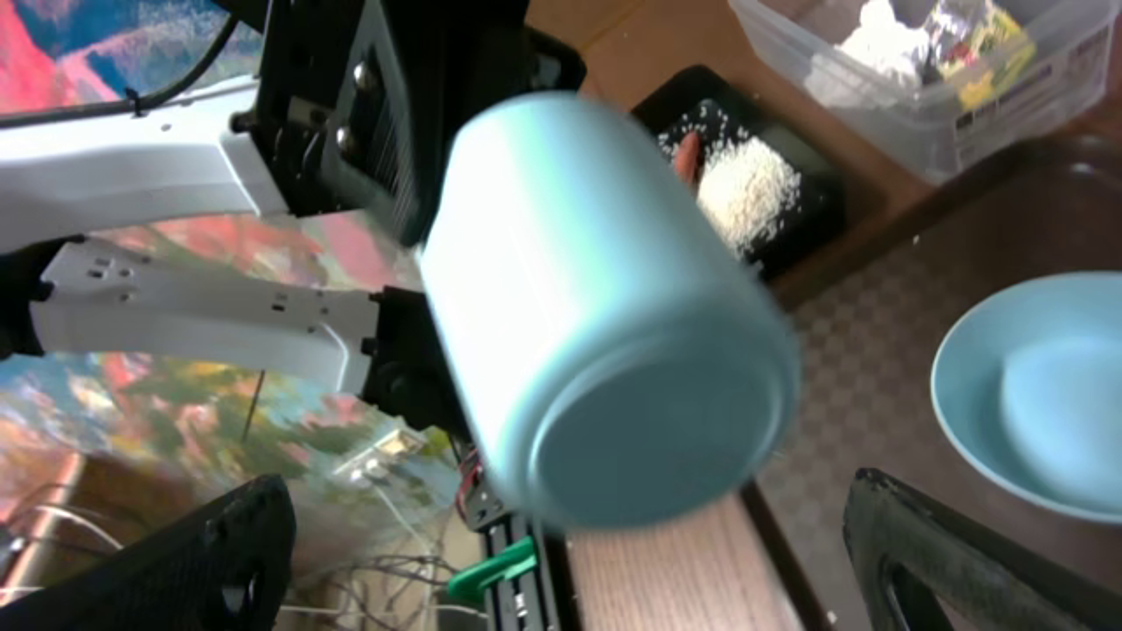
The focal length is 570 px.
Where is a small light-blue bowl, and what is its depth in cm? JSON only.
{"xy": [1026, 370], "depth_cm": 30.6}
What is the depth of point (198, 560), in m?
0.071
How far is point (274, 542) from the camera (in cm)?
8.9
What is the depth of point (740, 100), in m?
0.548
